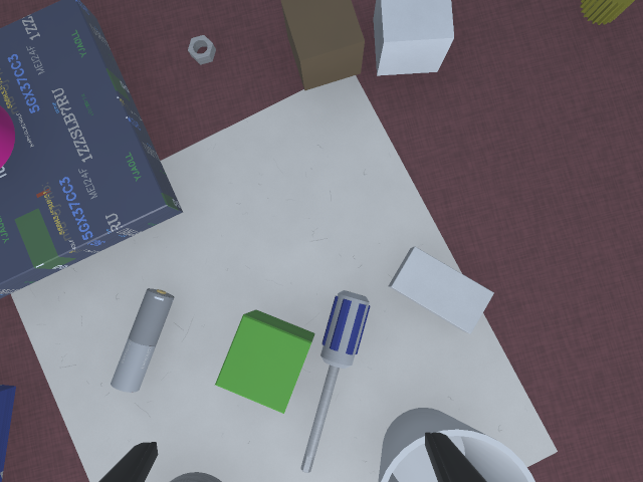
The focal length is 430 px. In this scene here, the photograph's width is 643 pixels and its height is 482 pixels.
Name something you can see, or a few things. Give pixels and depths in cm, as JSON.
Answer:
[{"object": "battery", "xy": [142, 340], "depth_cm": 27.3}, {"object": "cube", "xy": [324, 39], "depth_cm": 26.3}, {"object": "cup", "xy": [418, 460], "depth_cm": 27.5}, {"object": "block", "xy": [265, 359], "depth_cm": 24.5}, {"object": "screwdriver", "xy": [337, 355], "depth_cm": 26.5}, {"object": "box", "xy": [70, 149], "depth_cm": 27.6}]

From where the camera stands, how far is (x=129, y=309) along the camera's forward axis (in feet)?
0.963

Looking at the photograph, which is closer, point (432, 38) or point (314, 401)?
point (432, 38)

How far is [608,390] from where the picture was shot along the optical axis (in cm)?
28.0

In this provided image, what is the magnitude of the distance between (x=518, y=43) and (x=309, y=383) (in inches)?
10.97

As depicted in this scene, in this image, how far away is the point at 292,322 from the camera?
289mm

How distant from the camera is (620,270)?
0.287 meters

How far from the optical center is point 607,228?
11.40 inches

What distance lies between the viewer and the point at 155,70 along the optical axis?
0.310 metres

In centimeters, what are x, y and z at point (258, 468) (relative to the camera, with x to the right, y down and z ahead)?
(-4.1, 15.0, 28.1)

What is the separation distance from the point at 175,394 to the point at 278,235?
12.7cm

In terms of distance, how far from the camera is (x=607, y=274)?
28.7cm

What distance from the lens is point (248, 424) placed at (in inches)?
11.18

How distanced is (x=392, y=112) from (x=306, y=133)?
62 mm

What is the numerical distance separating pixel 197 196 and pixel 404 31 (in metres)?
0.173

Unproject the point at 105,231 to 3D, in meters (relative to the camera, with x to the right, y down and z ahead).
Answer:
(-0.136, -0.006, 0.270)

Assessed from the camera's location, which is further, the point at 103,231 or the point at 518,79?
the point at 518,79
